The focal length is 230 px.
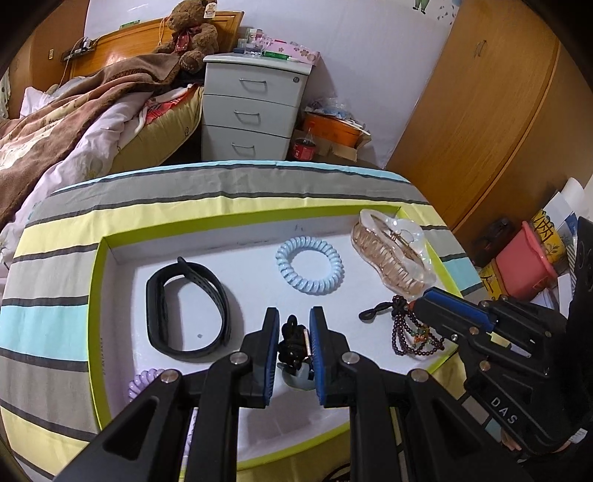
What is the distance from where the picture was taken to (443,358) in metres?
0.131

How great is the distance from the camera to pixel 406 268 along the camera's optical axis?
0.164m

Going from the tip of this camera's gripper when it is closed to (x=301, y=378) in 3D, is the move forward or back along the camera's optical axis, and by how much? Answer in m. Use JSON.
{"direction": "back", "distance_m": 0.029}

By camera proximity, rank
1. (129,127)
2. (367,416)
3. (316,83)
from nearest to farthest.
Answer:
(367,416)
(129,127)
(316,83)

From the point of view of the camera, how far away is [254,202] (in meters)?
0.220

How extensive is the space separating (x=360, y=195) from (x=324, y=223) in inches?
4.17

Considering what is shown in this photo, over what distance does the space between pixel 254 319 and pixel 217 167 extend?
7.13 inches

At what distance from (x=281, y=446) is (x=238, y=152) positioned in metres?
0.998

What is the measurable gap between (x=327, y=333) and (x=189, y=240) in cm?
11.9

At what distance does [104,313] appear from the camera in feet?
0.343

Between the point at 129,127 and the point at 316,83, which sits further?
the point at 316,83

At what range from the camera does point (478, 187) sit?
0.514 metres

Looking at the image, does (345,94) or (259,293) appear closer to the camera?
(259,293)

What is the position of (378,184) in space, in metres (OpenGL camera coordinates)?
(0.125, 0.103, -0.307)

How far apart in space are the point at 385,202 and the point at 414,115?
3.750ft

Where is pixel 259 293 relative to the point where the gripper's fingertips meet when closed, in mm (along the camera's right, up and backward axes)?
(-24, 7, -29)

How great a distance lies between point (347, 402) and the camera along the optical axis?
0.214 feet

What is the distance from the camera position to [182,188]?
208 millimetres

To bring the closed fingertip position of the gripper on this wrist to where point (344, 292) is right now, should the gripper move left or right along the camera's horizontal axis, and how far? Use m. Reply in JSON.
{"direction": "right", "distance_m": 0.042}

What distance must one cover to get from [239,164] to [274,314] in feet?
0.665

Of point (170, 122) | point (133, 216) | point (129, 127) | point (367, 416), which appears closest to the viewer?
point (367, 416)

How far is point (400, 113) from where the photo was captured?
1.038 meters

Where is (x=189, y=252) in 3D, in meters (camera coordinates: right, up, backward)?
(-0.079, 0.002, -0.162)

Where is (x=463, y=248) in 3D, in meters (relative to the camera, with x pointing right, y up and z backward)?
(0.632, 0.026, -0.675)

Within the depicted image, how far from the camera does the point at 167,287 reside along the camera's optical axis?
143 mm

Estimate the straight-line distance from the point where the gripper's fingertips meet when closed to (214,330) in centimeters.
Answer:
5.2

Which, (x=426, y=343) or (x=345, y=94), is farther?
(x=345, y=94)
